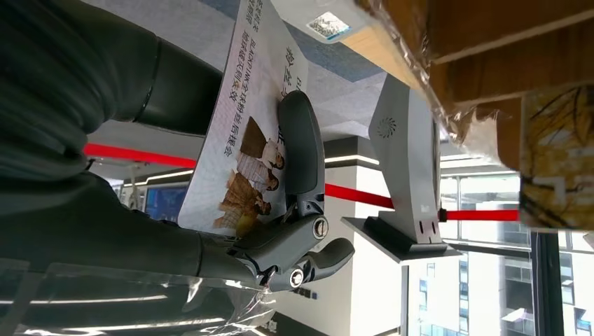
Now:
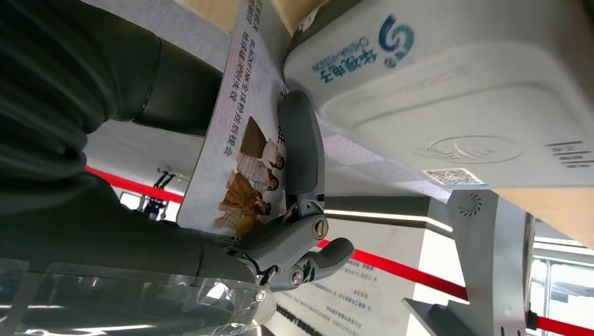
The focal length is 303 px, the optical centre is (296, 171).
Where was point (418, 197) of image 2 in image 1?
[348, 138]
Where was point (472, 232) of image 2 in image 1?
[391, 151]
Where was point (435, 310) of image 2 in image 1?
[369, 222]
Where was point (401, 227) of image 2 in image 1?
[336, 168]
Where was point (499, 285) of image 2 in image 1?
[415, 190]
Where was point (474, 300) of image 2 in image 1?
[398, 206]
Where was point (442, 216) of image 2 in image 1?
[369, 152]
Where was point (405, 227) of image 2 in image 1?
[341, 167]
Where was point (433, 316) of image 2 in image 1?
[368, 227]
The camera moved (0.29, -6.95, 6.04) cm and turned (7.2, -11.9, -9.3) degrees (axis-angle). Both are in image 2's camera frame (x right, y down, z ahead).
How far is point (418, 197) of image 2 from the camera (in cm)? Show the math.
In image 1: (348, 138)
Lens distortion: small
Without the rotation = (348, 138) rotated by (-7.2, 11.9, 9.3) degrees = (418, 190)
Shift in y = 190 - 197 = -7 px, too small to triangulate
Depth ≈ 310.6 cm
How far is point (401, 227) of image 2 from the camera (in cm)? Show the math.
In image 1: (336, 168)
Lens distortion: small
Without the rotation = (336, 168) rotated by (-7.2, 11.9, 9.3) degrees = (400, 219)
Shift in y = 219 - 227 = -8 px, too small to triangulate
Depth ≈ 311.8 cm
